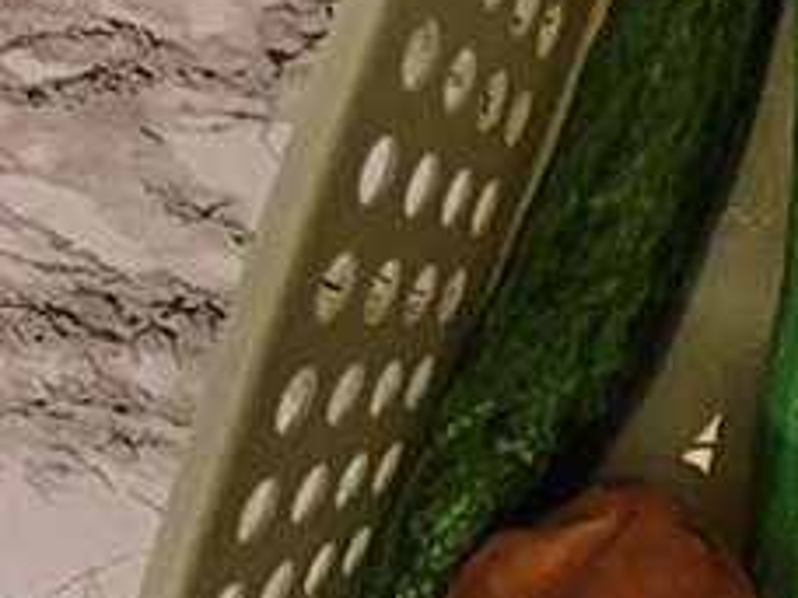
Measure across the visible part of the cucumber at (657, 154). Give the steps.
Real size ≈ 2.6 cm
Edges: (568, 121), (729, 181)
Size in the image = √((729 - 568)² + (181 - 121)²) = 172 px
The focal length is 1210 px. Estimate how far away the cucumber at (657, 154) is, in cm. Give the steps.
Distance = focal length · real size / size in the image = 1210 · 2.6 / 172 = 18.3 cm
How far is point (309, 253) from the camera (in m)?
0.135
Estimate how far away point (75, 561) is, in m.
0.236
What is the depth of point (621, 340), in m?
0.180
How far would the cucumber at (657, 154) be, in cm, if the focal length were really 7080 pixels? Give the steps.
Distance = focal length · real size / size in the image = 7080 · 2.6 / 172 = 107.0 cm
